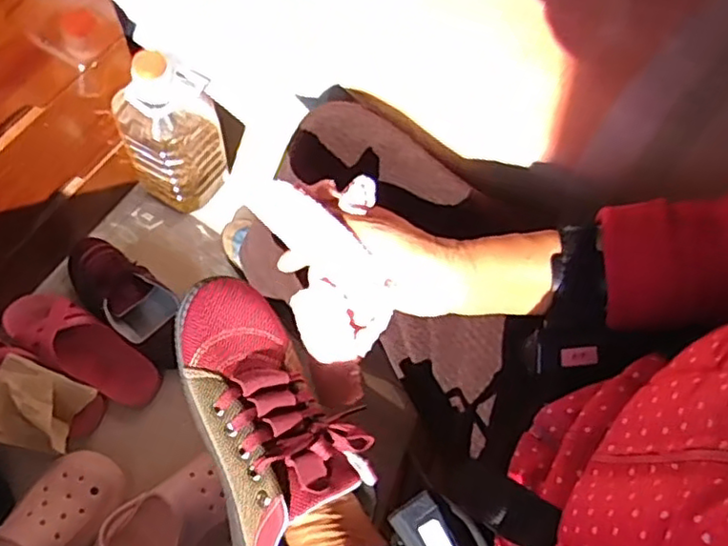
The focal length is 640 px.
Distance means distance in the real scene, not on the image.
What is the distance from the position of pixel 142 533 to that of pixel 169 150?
52.1cm

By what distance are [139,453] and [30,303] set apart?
0.938ft

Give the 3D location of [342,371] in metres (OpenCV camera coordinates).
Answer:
(-0.019, 0.078, 0.497)

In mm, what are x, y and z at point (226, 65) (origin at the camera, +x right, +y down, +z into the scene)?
(-181, -267, 843)

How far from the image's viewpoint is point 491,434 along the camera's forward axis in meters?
0.47

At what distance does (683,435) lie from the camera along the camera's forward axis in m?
0.27

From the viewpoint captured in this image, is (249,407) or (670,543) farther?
(249,407)

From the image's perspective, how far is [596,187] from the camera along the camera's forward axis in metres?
0.55

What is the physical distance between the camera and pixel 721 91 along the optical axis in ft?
1.74

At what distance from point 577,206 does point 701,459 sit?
33.2 centimetres

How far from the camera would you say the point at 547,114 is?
1.796 ft

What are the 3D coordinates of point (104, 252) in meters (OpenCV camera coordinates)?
(-0.391, -0.028, 0.940)

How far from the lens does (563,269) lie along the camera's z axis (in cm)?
43.1

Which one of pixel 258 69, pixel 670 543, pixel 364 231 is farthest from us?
pixel 258 69

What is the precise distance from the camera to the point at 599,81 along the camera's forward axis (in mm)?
526

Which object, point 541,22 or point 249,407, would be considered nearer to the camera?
point 249,407

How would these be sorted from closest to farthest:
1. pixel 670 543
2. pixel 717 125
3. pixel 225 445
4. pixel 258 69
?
1. pixel 670 543
2. pixel 225 445
3. pixel 717 125
4. pixel 258 69

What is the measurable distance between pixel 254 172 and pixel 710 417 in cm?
73.9

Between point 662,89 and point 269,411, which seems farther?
point 662,89

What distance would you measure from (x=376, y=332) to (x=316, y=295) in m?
0.06

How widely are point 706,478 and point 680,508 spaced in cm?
1.5

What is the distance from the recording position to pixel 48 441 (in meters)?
0.82

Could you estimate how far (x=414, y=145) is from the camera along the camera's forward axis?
0.55 m
